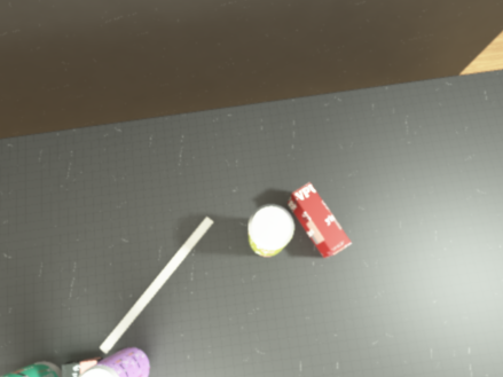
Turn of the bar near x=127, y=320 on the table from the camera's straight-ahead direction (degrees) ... 38
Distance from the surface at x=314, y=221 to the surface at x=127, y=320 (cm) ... 29.8
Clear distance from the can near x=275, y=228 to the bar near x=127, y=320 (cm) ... 5.7
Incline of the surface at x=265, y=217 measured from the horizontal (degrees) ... 0
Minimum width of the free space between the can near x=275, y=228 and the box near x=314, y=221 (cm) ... 2.8
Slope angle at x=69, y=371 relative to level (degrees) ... 0
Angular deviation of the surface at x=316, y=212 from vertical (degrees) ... 90
